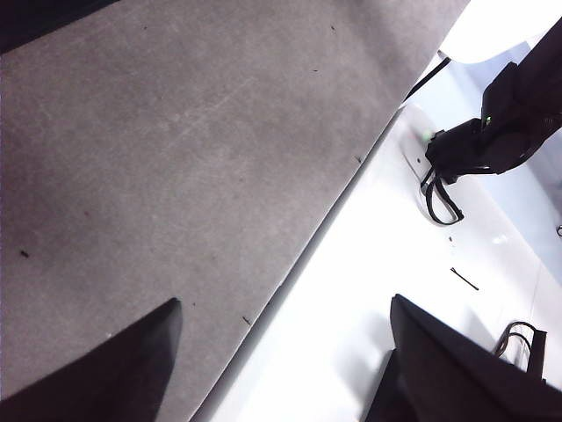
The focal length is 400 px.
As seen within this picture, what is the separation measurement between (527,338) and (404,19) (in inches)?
18.57

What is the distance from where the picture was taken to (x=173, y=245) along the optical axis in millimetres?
295

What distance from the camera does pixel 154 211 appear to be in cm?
29.3

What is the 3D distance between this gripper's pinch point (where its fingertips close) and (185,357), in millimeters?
188

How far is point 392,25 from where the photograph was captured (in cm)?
54.1

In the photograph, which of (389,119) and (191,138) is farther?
(389,119)

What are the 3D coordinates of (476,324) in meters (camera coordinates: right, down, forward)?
(0.230, 0.138, 0.489)

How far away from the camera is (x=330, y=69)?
1.465ft

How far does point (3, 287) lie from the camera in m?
0.231

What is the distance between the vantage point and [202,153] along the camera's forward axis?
32.7cm

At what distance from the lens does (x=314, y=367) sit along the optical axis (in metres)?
0.340

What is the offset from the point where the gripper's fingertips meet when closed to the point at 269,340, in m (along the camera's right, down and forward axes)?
(-0.016, 0.074, 0.199)

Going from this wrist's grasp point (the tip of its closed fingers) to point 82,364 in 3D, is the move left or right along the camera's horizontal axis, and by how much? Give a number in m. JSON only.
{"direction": "left", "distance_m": 0.044}

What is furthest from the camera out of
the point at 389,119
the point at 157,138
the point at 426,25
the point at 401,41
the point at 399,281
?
the point at 426,25

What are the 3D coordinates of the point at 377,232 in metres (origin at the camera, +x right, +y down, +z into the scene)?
(0.096, 0.022, 0.426)

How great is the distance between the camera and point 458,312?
0.475 meters

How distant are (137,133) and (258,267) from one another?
141 mm

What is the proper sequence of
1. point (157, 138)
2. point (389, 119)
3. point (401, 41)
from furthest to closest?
point (401, 41) → point (389, 119) → point (157, 138)

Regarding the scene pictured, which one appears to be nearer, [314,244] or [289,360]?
[289,360]

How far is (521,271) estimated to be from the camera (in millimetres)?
582

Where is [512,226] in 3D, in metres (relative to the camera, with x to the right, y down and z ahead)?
(0.335, 0.022, 0.597)

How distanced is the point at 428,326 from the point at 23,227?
0.244 m

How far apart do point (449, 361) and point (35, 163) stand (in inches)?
10.49

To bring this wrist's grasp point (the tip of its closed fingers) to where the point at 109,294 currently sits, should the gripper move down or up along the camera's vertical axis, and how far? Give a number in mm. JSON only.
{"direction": "down", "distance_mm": 24}

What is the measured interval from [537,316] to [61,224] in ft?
2.026

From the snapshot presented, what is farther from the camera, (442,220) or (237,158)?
(442,220)

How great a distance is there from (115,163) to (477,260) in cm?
45.0
